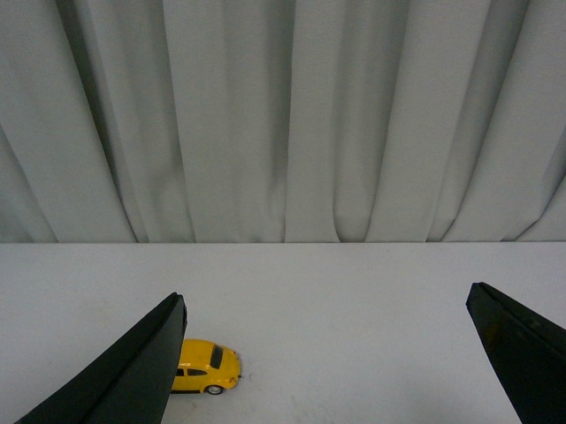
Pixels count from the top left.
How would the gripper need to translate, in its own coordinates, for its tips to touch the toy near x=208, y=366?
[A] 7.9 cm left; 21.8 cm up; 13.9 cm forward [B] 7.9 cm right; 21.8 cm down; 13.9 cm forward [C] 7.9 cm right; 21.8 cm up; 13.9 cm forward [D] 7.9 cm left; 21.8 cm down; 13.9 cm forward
D
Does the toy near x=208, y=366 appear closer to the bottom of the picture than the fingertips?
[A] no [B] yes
B
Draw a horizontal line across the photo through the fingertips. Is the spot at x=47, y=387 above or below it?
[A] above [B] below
B
